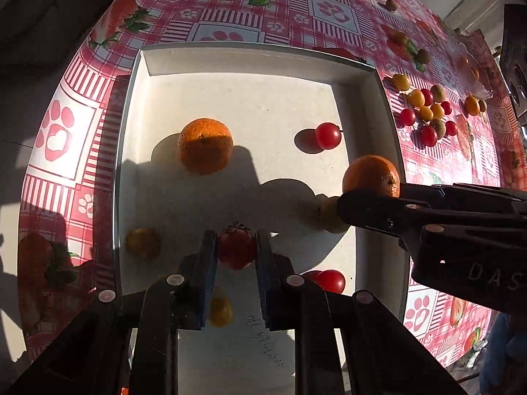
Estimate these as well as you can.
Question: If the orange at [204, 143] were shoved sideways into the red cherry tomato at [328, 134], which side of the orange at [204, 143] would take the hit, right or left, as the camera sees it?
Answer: right

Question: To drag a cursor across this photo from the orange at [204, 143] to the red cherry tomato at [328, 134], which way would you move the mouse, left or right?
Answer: right

